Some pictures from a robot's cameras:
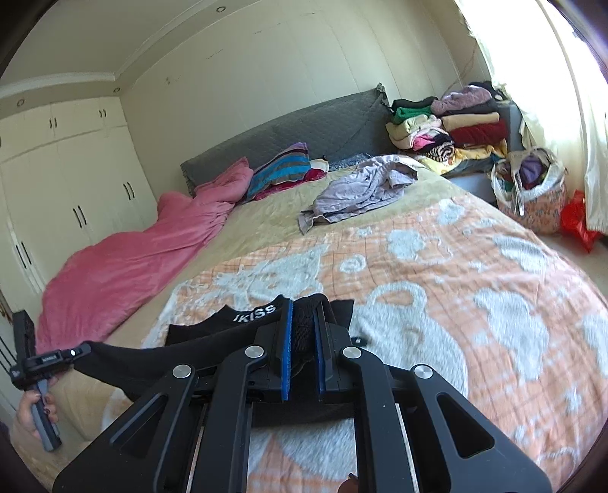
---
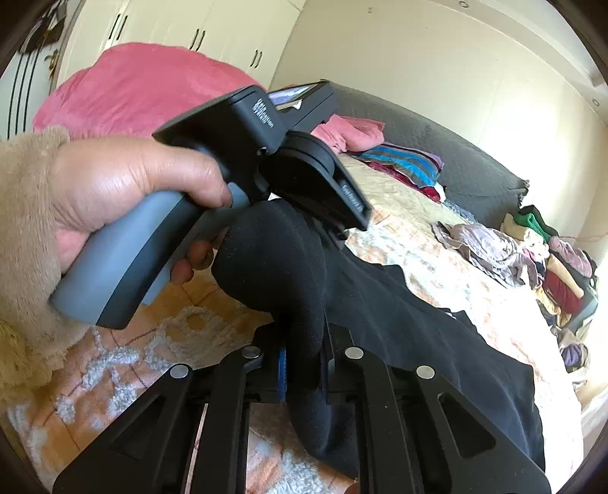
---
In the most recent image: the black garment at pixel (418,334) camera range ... 0.2 m.
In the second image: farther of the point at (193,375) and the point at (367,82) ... The point at (367,82).
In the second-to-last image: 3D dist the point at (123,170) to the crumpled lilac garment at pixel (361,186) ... 2.8 m.
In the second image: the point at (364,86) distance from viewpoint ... 1.8 m.
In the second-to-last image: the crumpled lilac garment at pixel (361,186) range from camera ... 0.8 m.
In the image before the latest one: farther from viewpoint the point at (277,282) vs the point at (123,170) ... The point at (123,170).
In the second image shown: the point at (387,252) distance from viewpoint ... 0.4 m.
